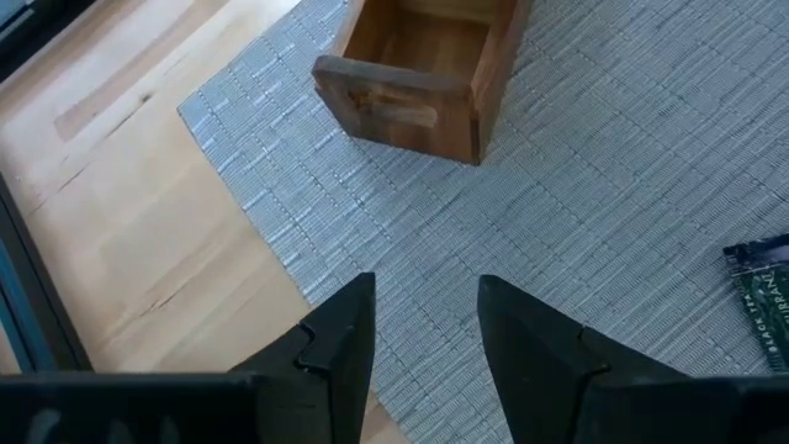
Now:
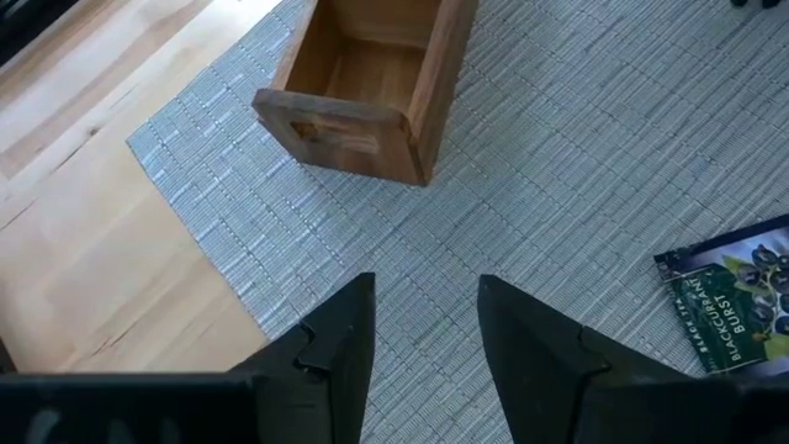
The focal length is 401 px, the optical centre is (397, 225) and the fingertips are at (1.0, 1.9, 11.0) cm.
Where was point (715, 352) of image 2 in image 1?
[785, 352]
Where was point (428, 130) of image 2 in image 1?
[489, 105]
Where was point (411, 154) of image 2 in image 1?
[471, 129]
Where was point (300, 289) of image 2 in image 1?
[345, 262]
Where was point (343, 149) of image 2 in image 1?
[397, 123]
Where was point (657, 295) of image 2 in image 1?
[723, 289]
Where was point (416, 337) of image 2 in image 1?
[462, 317]
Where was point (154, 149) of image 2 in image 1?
[204, 118]
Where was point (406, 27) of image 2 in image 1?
out of view
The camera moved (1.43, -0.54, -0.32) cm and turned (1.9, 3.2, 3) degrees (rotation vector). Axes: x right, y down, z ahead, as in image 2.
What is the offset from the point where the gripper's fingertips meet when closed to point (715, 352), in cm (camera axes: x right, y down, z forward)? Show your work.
Same point in image 1: (785, 352)
Lens distortion: small
With the camera's turn undone = (785, 352) rotated by (-1.9, -3.2, -3) degrees = (753, 341)
Parallax in x = 753 - 715 = 38 px
Pixels from centre = 753 - 397 = 356 px
Depth = (focal length * move right - pixels from centre * move ahead) / parallax = (401 * 1.43 - 356 * (-0.32)) / 38 = (573.43 - (-113.92)) / 38 = 687.35 / 38 = 18.1 cm
Right of the camera ≈ 14.6 cm
Down from the camera ≈ 5.8 cm
Offset = (right, down, depth) - fingertips = (14.6, 5.8, 18.1) - (1.0, 1.9, 11.0) = (13.6, 3.9, 7.1) cm
If I closed now, would that point be between the fingertips? no
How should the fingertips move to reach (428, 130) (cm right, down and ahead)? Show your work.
Same point in image 1: (489, 105)
Lens distortion: small
With the camera's turn undone = (489, 105) rotated by (-1.9, -3.2, -3) degrees = (459, 117)
Parallax in x = 459 - 428 = 31 px
Pixels from centre = 459 - 397 = 62 px
Depth = (focal length * move right - pixels from centre * move ahead) / parallax = (401 * 1.43 - 62 * (-0.32)) / 31 = (573.43 - (-19.84)) / 31 = 593.27 / 31 = 19.1 cm
Right of the camera = (x - centre x) * depth / focal length = (428 - 397) * 19.1 / 401 = 1.5 cm
Down from the camera = (y - centre y) * depth / focal length = (130 - 225) * 19.1 / 401 = -4.5 cm
Offset = (right, down, depth) - fingertips = (1.5, -4.5, 19.1) - (1.0, 1.9, 11.0) = (0.5, -6.4, 8.1) cm
If I closed now, would that point be between the fingertips? no
